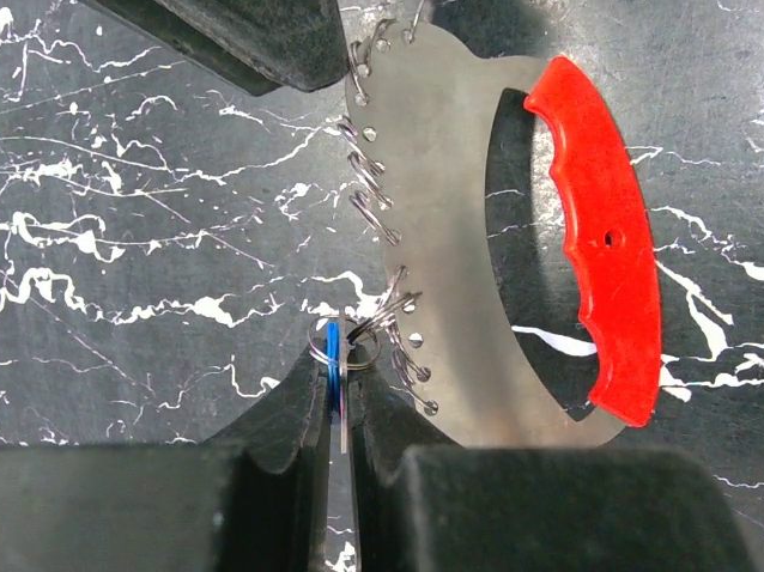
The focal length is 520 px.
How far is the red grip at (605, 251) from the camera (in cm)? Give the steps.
Physical size ≈ 12.2 cm
Edges: (562, 56), (644, 424)
Apparent size = √((644 − 562)² + (424 − 56)²) = 377 px
Distance = focal length × physical size / apparent size = 520 × 12.2 / 377 = 16.8 cm
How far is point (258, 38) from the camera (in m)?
0.101
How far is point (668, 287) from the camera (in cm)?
16.6
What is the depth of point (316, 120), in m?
0.223
